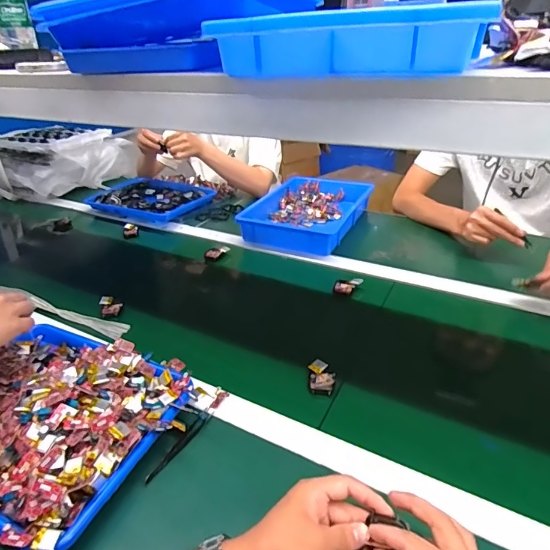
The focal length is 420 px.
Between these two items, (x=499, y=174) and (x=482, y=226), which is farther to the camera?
(x=499, y=174)

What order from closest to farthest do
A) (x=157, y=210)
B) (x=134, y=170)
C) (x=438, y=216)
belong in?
(x=438, y=216), (x=157, y=210), (x=134, y=170)

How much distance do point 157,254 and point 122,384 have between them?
843 millimetres

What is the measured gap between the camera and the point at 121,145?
53.79 inches

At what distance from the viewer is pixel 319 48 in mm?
315

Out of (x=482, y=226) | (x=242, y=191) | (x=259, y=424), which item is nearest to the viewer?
(x=259, y=424)

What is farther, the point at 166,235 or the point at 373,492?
the point at 166,235

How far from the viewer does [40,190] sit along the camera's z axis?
122.4 cm

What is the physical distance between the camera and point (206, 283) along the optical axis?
1.509 meters

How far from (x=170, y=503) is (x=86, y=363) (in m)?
0.223

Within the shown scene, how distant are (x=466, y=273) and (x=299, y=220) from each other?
0.391m

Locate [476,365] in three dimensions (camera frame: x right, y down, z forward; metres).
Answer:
(0.518, 0.229, 1.137)

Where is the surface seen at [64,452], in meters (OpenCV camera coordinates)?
(-0.228, 0.190, 0.463)

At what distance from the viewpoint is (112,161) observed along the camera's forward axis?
1356 mm

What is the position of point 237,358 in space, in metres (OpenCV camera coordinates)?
(-0.083, 0.180, 0.939)

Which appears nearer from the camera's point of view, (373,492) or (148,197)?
(373,492)

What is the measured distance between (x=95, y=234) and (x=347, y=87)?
98.3 centimetres

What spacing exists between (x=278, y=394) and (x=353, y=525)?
596 millimetres

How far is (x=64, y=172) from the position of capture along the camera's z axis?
1.232m

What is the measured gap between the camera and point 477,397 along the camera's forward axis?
1.120m

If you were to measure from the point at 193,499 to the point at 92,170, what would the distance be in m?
1.103

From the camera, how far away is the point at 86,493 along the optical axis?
0.452m

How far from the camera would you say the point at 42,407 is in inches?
19.50
